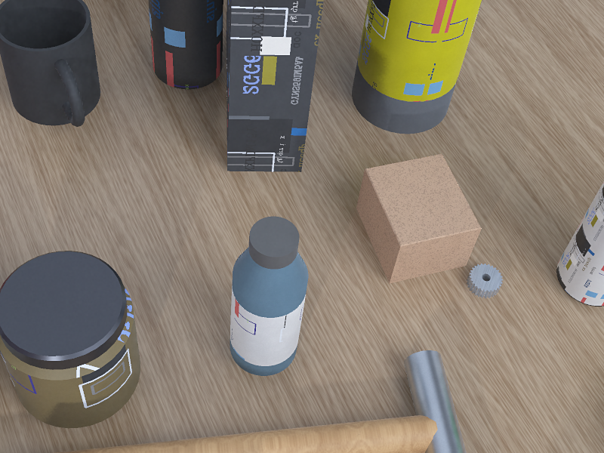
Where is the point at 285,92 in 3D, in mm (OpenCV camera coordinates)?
(-12, -100, 664)

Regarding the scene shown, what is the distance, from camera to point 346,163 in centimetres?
75.1

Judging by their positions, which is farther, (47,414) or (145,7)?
(145,7)

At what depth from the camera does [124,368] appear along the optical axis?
567 millimetres

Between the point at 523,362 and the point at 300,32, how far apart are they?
0.288m

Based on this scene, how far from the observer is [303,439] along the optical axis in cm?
57.5

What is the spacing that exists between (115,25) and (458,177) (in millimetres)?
346

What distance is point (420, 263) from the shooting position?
67.2cm

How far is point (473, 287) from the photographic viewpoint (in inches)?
26.83

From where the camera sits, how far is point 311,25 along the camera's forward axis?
61.3 cm

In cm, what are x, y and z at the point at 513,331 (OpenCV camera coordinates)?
(15.8, 7.8, 66.7)

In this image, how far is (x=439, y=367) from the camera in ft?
2.022

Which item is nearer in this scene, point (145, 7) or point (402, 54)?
point (402, 54)

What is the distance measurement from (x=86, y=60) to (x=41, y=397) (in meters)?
0.291

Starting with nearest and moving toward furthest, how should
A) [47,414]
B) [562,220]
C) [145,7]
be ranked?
1. [47,414]
2. [562,220]
3. [145,7]

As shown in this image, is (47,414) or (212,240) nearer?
(47,414)

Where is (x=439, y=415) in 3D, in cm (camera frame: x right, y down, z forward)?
(9.2, 12.6, 59.3)

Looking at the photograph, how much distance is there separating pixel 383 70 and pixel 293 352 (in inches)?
9.87

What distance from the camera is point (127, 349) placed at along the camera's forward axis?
0.557 metres

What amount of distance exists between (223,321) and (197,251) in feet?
0.214

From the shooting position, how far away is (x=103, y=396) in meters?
0.568

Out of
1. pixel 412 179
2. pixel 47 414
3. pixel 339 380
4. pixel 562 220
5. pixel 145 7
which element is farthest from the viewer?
pixel 145 7

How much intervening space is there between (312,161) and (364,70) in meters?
0.088
